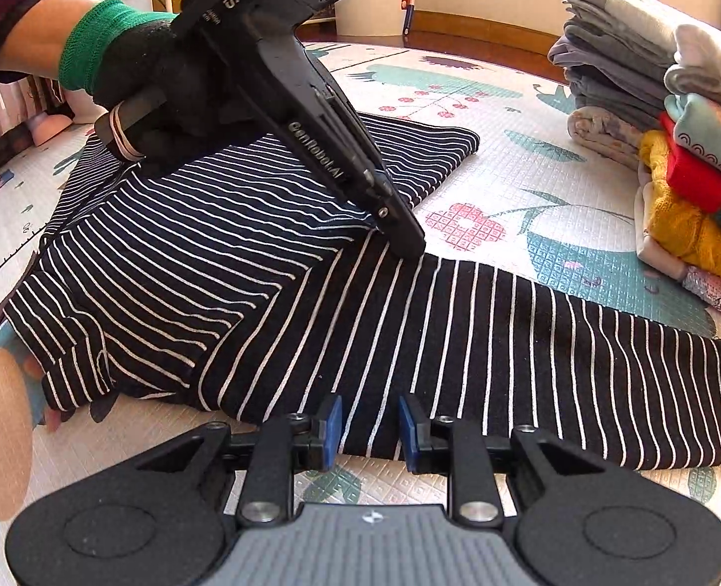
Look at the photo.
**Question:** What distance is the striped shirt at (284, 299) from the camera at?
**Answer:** 0.208 m

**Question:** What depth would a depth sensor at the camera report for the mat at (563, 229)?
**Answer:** 0.269 m

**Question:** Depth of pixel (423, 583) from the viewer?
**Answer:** 0.037 m

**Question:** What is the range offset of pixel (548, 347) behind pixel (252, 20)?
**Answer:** 0.053 m

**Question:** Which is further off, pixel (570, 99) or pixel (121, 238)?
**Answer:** pixel (570, 99)

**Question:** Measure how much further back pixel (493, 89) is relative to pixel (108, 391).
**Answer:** 0.386 m

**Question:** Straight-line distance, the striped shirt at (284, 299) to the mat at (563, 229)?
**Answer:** 0.224 m

